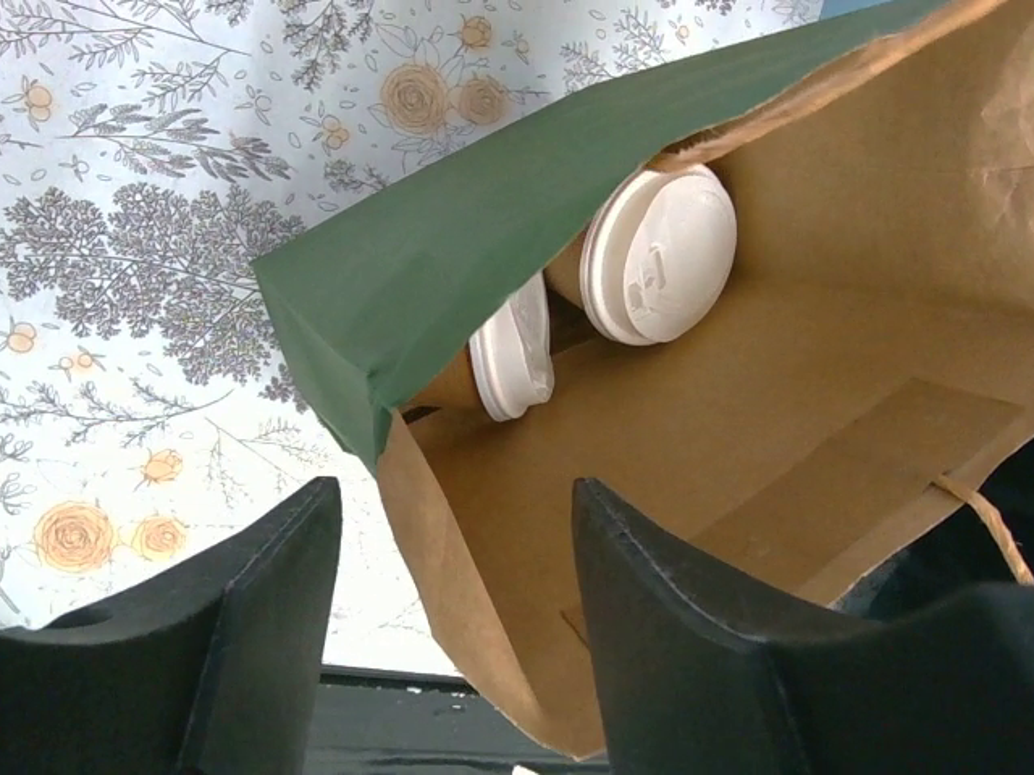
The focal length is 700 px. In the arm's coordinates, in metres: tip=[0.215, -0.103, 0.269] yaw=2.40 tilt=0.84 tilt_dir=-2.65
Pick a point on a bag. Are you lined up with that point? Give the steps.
Bag: pixel (916, 128)
Spot straight below the gripper: (307, 386)
Gap right in the image ≈ 0.189 m
Gap up in the image ≈ 0.105 m
Image right, in the arm's axes = (cos(yaw), sin(yaw)) = (cos(2.40), sin(2.40)) = (-0.737, 0.675)
Image up, in the arm's axes = (-sin(yaw), cos(yaw)) = (-0.675, -0.737)
Move = gap right × image right + gap up × image up = 0.189 × (-0.737, 0.675) + 0.105 × (-0.675, -0.737) = (-0.210, 0.050) m
Goal = tip + move = (0.215, -0.103) + (-0.210, 0.050) = (0.005, -0.053) m
Distance to move = √((-0.210)² + 0.050²) = 0.216 m
Lined up (within 0.02 m)? 0.216 ≥ 0.02, so no
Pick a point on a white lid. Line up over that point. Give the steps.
White lid: pixel (659, 246)
Spot straight below the gripper: (307, 386)
Gap right in the image ≈ 0.143 m
Gap up in the image ≈ 0.070 m
Image right, in the arm's axes = (cos(yaw), sin(yaw)) = (cos(2.40), sin(2.40)) = (-0.737, 0.675)
Image up, in the arm's axes = (-sin(yaw), cos(yaw)) = (-0.675, -0.737)
Move = gap right × image right + gap up × image up = 0.143 × (-0.737, 0.675) + 0.070 × (-0.675, -0.737) = (-0.153, 0.045) m
Goal = tip + move = (0.215, -0.103) + (-0.153, 0.045) = (0.062, -0.058) m
Distance to move = √((-0.153)² + 0.045²) = 0.159 m
Lined up to begin with (within 0.02 m)? 0.159 ≥ 0.02, so no
